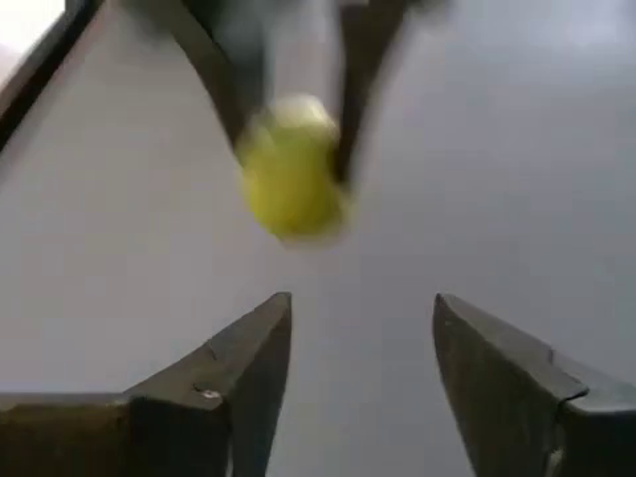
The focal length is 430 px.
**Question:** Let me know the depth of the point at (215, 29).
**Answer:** 14.6 centimeters or so.

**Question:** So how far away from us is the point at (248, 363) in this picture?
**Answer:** That's 7.0 centimeters.

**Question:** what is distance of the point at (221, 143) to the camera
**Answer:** Close to 33.1 centimeters.

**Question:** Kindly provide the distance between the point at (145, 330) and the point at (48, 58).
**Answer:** It's about 31.1 centimeters.

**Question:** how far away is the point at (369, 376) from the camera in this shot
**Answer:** It's roughly 23.2 centimeters from the lens.

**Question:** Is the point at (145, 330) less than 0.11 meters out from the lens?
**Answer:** no

